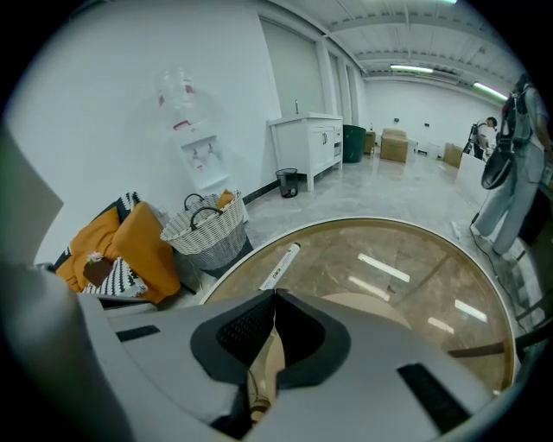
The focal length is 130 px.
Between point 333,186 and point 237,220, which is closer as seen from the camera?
point 237,220

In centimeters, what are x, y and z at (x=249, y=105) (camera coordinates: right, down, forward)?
(-26.6, -117.5, 100.4)

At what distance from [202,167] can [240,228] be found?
48.6cm

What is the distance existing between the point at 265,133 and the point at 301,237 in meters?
1.43

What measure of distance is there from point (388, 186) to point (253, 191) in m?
1.61

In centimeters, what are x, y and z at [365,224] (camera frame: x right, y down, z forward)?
(21.2, -0.1, 27.9)

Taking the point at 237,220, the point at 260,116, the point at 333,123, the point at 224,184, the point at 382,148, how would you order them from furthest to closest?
1. the point at 382,148
2. the point at 333,123
3. the point at 260,116
4. the point at 224,184
5. the point at 237,220

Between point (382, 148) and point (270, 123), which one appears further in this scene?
point (382, 148)

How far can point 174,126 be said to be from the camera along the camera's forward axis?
58.5 centimetres

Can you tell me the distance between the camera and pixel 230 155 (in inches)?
43.53

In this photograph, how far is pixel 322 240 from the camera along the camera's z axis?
283mm

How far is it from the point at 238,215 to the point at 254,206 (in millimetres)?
727

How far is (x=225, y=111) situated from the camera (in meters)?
0.89

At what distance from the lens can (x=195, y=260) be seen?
58.1 centimetres

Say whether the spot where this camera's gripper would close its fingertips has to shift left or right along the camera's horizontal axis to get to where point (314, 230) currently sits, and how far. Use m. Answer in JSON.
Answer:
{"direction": "right", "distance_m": 0.091}

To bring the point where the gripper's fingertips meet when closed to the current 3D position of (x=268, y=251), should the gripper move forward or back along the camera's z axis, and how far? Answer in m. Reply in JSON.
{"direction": "forward", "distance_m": 0.157}

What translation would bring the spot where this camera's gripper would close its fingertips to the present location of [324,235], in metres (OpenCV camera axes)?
(0.116, -0.030, 0.179)

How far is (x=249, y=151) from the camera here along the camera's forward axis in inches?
48.10

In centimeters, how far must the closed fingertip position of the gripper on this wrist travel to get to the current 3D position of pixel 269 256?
15.2

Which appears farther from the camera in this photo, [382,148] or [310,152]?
[382,148]

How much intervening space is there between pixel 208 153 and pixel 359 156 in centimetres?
249.1

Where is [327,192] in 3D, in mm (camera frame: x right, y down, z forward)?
(564, -365, 1355)

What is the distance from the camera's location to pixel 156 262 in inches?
18.26

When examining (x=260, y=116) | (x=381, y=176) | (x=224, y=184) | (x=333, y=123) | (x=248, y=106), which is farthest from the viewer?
(x=381, y=176)

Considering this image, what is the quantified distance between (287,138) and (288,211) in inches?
31.10

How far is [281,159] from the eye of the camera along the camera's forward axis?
1.44 m

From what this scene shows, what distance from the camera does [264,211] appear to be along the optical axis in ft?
4.12
